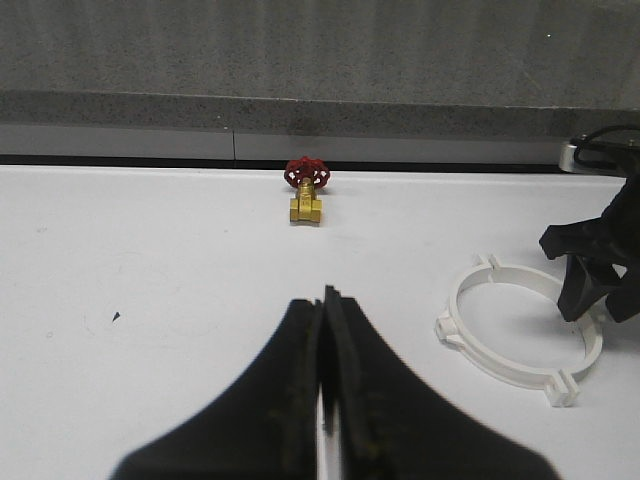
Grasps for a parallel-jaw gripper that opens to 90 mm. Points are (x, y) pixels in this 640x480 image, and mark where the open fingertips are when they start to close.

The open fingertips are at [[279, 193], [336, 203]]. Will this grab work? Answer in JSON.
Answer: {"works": true}

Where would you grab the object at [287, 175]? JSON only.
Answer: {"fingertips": [[287, 193], [325, 196]]}

